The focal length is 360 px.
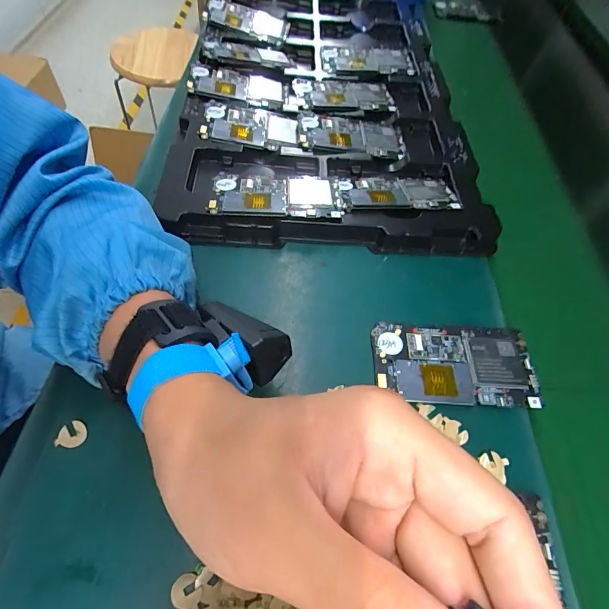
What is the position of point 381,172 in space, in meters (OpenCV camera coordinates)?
(0.084, -0.147, 0.407)

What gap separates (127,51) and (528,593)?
1327mm

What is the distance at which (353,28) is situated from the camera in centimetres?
58.3

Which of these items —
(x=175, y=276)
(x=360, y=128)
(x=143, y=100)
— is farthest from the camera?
(x=143, y=100)

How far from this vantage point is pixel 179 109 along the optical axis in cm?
41.2

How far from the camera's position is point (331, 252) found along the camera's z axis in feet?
1.148

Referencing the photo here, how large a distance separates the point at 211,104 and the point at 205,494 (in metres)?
0.425

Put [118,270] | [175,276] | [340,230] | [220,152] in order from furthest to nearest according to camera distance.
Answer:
[220,152] → [340,230] → [175,276] → [118,270]

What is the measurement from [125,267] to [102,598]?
18.8cm

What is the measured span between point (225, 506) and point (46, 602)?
177 millimetres

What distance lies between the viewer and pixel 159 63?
1.031m

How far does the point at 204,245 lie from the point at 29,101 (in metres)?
0.159

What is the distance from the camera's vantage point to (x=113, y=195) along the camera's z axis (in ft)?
0.869

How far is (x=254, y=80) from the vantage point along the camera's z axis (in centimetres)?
45.8

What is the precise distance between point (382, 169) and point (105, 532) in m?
0.406

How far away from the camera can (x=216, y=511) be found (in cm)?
11.3

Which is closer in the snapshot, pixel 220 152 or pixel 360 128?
pixel 220 152

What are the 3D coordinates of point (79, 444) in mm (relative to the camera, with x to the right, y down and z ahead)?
(-153, 95, 242)

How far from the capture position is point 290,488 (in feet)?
0.368

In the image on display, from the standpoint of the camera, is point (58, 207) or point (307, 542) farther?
point (58, 207)

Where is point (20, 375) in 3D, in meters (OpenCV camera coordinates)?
(-0.302, 0.075, 0.375)

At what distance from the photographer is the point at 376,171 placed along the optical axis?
0.407m

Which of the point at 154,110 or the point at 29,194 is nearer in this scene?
the point at 29,194
